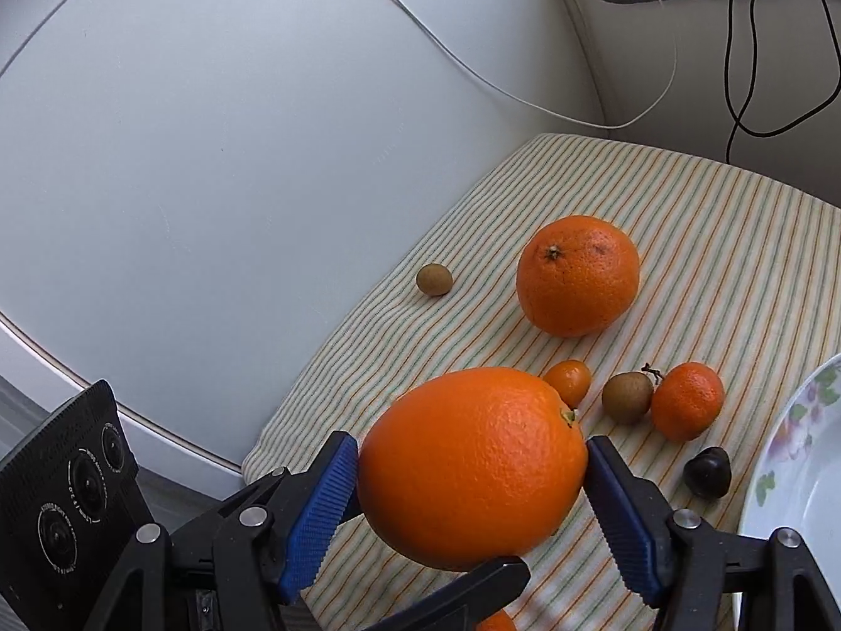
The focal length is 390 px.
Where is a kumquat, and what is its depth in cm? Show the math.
Position in the image: (569, 381)
Edge pixels: (556, 364), (586, 395)
Apparent size = sqrt((586 - 556)^2 + (395 - 364)^2) = 43 px
Real size: about 2.2 cm
Distance = focal length * real size / apparent size = 390 * 2.2 / 43 = 20.0 cm
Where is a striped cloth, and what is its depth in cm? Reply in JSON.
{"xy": [745, 257], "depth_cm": 19.4}
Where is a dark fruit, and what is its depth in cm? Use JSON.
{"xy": [708, 471], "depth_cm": 13.5}
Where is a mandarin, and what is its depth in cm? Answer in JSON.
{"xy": [687, 399], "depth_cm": 14.7}
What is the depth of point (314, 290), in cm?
30.7
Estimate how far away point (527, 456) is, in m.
0.095
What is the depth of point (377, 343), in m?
0.296
